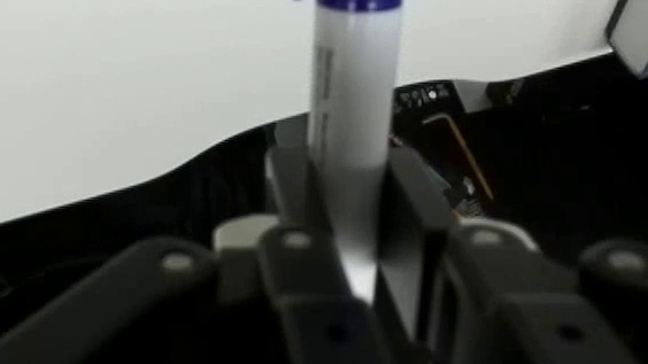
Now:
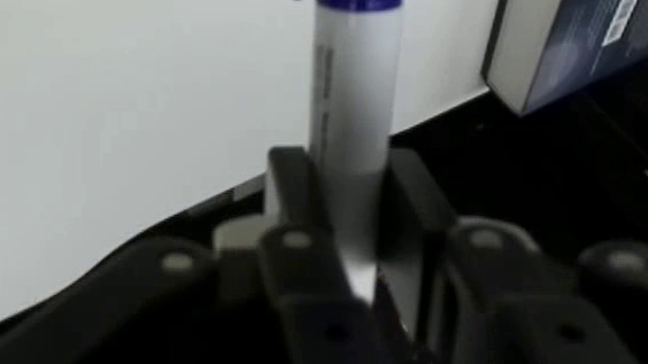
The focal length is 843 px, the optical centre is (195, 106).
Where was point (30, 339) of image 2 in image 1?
on the gripper
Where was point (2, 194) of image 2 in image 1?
[121, 55]
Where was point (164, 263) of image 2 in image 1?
on the gripper
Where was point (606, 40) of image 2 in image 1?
out of view
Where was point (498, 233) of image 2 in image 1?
on the gripper
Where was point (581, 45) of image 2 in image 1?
out of view
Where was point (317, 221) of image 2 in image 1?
on the gripper
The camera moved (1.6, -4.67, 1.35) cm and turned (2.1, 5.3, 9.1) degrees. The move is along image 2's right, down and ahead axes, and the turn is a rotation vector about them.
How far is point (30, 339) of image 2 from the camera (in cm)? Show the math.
In image 1: it moves with the camera, so can't triangulate
Estimated depth: about 10.3 cm
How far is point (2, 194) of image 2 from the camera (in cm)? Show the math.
In image 1: (121, 55)
Lens distortion: small
Without the rotation = (121, 55) rotated by (-2.1, -5.3, -9.1) degrees = (37, 104)
Disparity in y = 104 - 194 = -90 px
Pixels from centre = 104 - 106 = -2 px
Depth = (focal length * move down - pixels from centre * move ahead) / disparity = (843 * (-4.67) - (-2) * 1.35) / (-90) = (-3936.81 - (-2.7)) / (-90) = -3934.11 / (-90) = 43.7 cm
